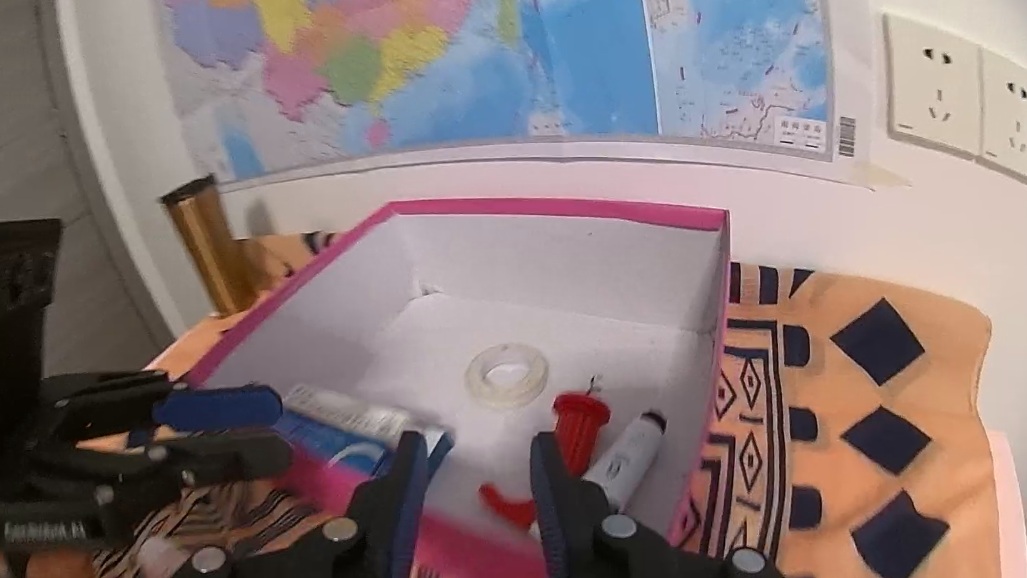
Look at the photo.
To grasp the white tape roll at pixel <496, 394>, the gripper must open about 6.1 cm.
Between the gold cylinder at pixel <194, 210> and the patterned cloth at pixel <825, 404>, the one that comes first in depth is the patterned cloth.
